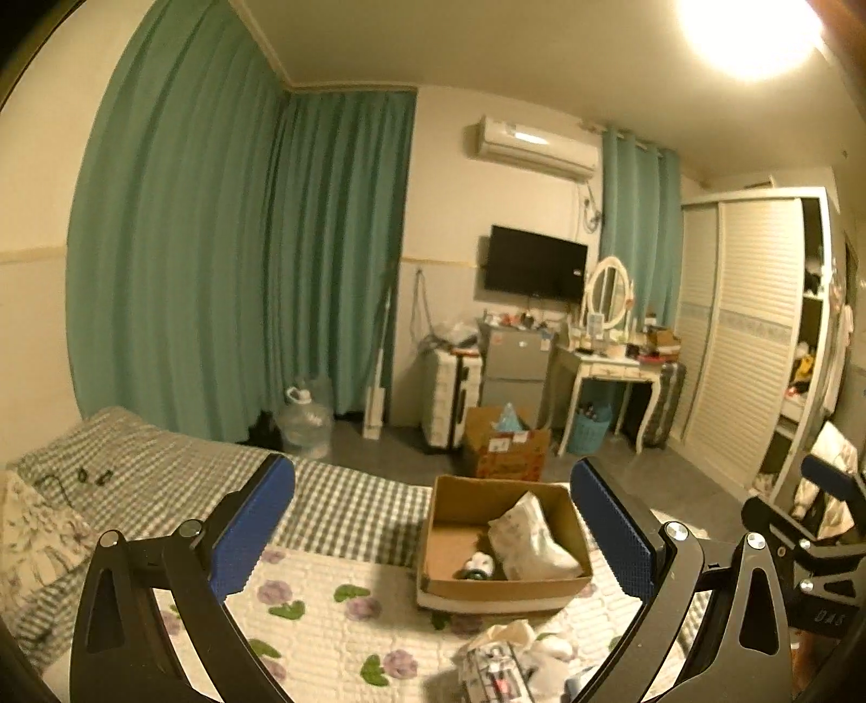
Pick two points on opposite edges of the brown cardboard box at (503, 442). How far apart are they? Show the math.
Real span ≈ 45.7 cm
Edges: (463, 440), (548, 445)
Span in pixels = √((548 - 463)² + (445 - 440)²) = 85 px
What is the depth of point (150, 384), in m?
0.906
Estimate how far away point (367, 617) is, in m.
0.331
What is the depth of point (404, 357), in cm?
220.9
